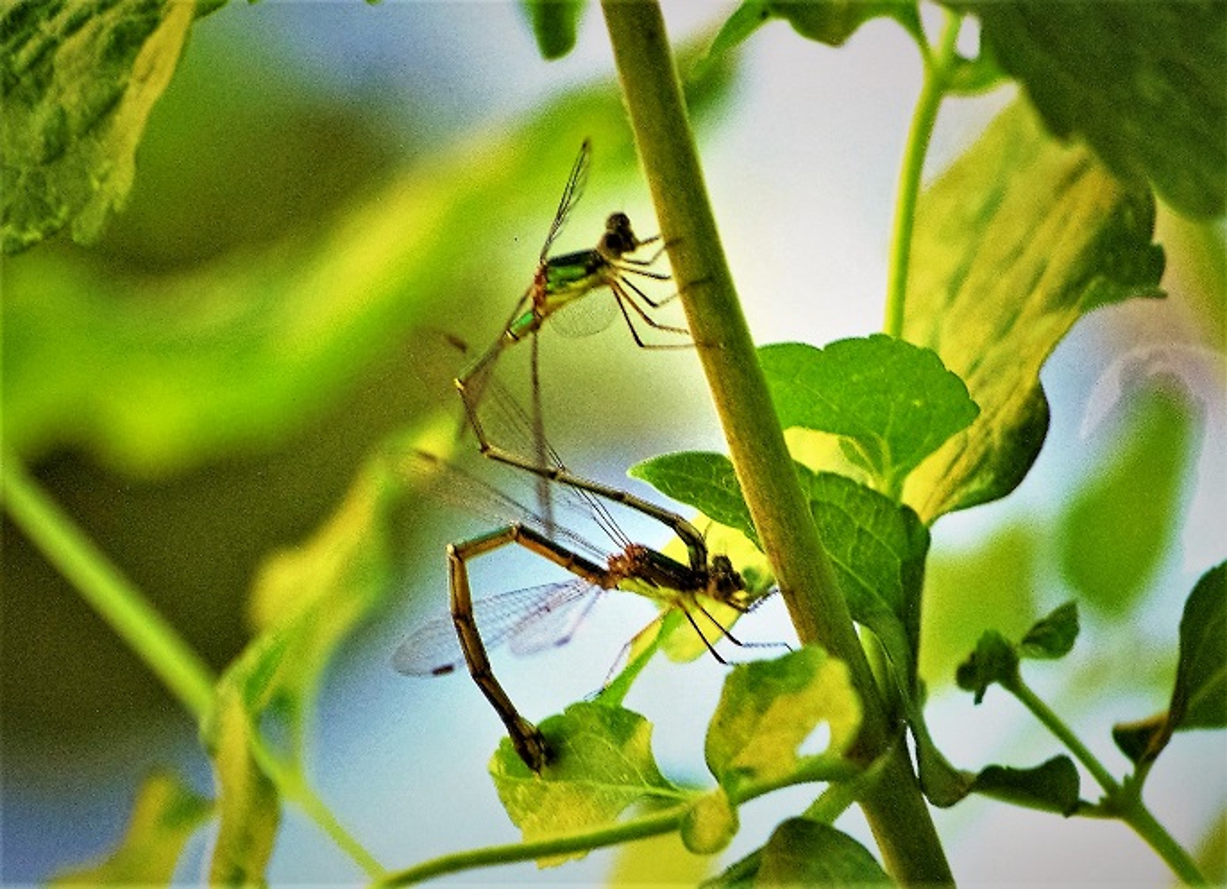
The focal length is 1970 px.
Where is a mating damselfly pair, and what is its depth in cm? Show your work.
Location: (555, 480)
Edges: (528, 764), (587, 147)
Size in pixels = √((587 − 528)² + (764 − 147)²) = 620 px
Physical size ≈ 6.1 cm
Depth = focal length × physical size ÷ size in pixels = 1970 × 6.1 ÷ 620 = 19.4 cm
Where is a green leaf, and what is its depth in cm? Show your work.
Location: (1015, 290)
Edges: (929, 523), (1057, 143)
Size in pixels = √((1057 − 929)² + (523 − 143)²) = 401 px
Physical size ≈ 3.3 cm
Depth = focal length × physical size ÷ size in pixels = 1970 × 3.3 ÷ 401 = 16.2 cm
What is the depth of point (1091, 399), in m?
0.194
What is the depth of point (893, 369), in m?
0.145
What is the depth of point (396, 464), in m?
0.200
